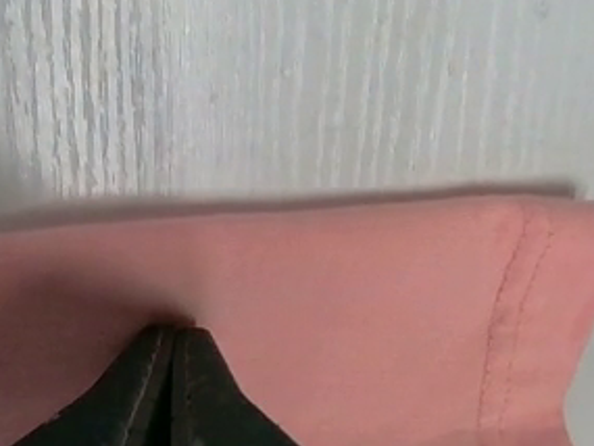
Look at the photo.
Prompt: For this image, is the pink cloth at (380, 321) less than 0.11 m away from the camera?
Response: No

Prompt: Does the point at (51, 321) lie beyond 0.27 m of the camera?
Response: No

Prompt: Estimate depth: the point at (351, 144). Answer in metres. Digits only.
Response: 0.153

Prompt: What's the as-the-crow-flies distance from the point at (228, 274) to the pink cloth at (380, 321)? Answer in metres. Digits only.
Response: 0.039

Prompt: How much distance separates the camera from the point at (292, 303)? Answer in metres. Digits only.
Response: 0.155

Prompt: Could you check which is nearer to the camera, the point at (44, 151) or the point at (228, 274)?
Response: point at (44, 151)

